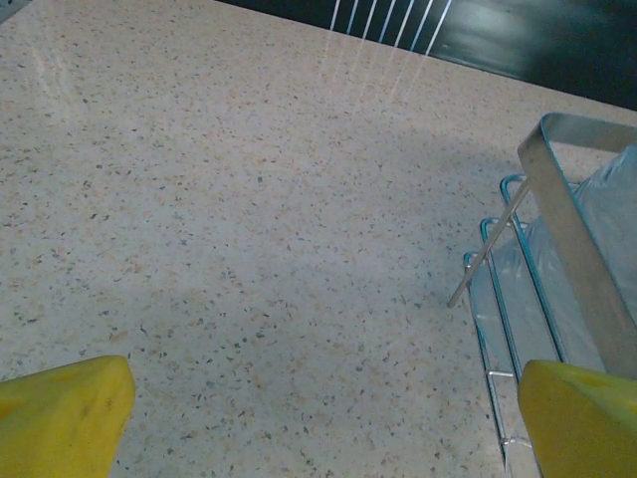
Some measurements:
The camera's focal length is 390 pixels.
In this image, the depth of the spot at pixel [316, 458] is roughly seventeen centimetres.
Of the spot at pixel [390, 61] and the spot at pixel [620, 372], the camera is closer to the spot at pixel [620, 372].
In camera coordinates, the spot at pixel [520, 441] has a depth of eighteen centimetres.
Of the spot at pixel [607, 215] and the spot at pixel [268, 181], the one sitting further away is the spot at pixel [268, 181].
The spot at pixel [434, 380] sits twenty centimetres from the camera.
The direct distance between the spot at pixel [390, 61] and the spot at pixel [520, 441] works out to thirty-six centimetres.
